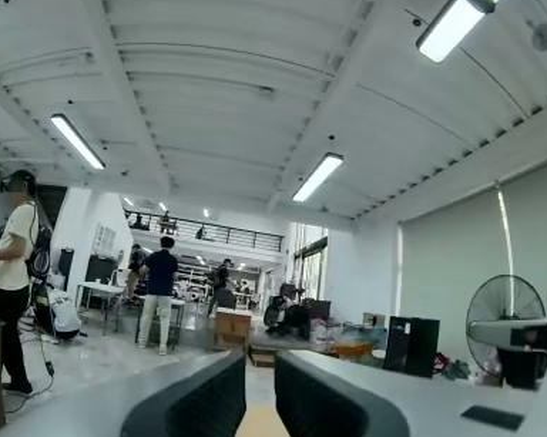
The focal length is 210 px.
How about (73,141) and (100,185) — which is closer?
(73,141)

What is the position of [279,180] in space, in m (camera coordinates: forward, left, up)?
(3.440, -0.105, 0.617)

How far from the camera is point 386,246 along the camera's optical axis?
3.608 m

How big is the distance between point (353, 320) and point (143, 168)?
497.8 cm

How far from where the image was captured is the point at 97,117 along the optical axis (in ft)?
7.096

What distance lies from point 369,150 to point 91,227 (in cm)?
500.1

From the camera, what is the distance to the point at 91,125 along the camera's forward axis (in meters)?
2.297

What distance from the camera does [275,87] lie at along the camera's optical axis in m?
1.860

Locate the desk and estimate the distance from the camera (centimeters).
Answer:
(264, 434), 75.0 centimeters

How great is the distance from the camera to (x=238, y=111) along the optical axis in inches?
85.81

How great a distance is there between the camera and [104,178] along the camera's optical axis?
12.110ft

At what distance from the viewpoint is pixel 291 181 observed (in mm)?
3472

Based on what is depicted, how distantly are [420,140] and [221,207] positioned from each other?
3.425 meters

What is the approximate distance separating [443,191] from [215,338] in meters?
4.208

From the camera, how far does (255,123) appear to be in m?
2.340

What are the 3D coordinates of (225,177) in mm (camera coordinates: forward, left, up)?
(3554, 795, 705)

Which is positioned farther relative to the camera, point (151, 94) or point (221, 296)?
point (221, 296)
